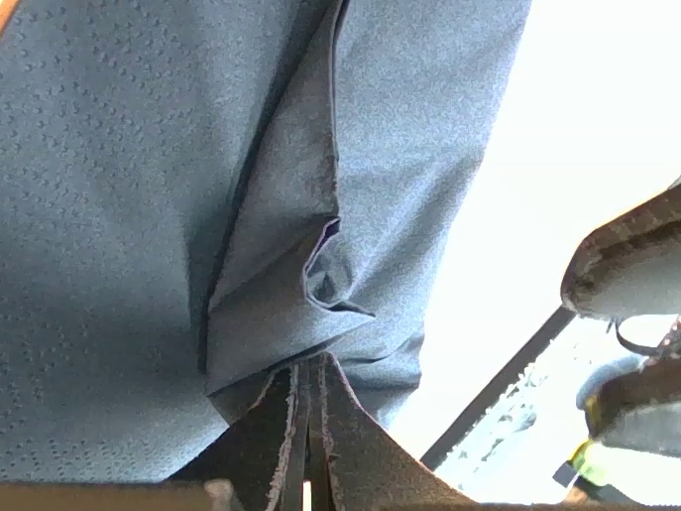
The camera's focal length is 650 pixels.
1. How far from the camera would you say the napkin at pixel 116,216 is?
It's about 0.092 metres away.
2. What's the distance from my viewpoint to point 136,338?
Its depth is about 0.108 metres.
3. For point 580,65 and point 316,409, whose distance to the camera is larger?
Point 580,65 is more distant.
4. Estimate the camera's range to point 33,294.
Roughly 0.087 metres.
5. How far does the camera sit from point 388,25?
It's roughly 0.106 metres from the lens.
6. Which lies at the greater depth: point 604,352 or point 339,111?
Farther: point 604,352
7. Tell me how far it is between the napkin at pixel 116,216 and point 136,338.
roughly 0.026 metres
